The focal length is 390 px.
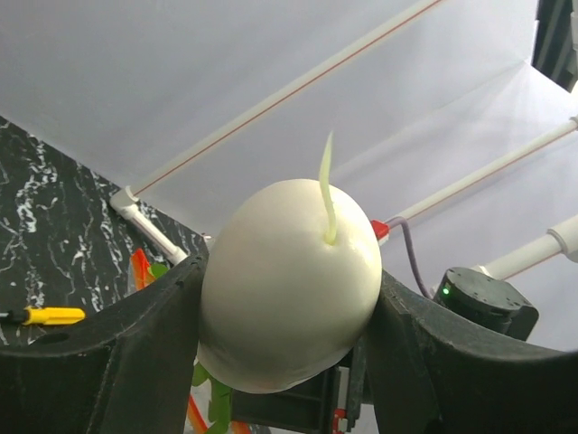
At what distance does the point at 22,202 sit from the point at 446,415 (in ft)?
1.98

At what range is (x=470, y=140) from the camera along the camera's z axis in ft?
3.13

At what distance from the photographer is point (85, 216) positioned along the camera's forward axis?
2.097ft

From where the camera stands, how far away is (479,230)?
84.6 cm

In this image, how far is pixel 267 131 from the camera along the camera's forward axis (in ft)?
2.77

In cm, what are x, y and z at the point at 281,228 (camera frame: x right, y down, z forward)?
(-0.2, 0.3, 10.7)

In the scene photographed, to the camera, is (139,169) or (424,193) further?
(424,193)

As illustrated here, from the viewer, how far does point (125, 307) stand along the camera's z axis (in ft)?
0.30

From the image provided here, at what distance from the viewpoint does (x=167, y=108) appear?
27.76 inches

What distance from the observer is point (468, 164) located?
0.94m

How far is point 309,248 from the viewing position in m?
0.10

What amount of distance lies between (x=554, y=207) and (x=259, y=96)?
64.5 cm

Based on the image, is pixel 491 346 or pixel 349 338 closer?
pixel 491 346

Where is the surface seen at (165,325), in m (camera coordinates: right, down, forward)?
(-0.031, 0.028, 0.099)

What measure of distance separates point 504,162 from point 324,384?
716mm

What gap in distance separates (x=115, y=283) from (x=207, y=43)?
16.29 inches

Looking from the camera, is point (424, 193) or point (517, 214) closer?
point (517, 214)
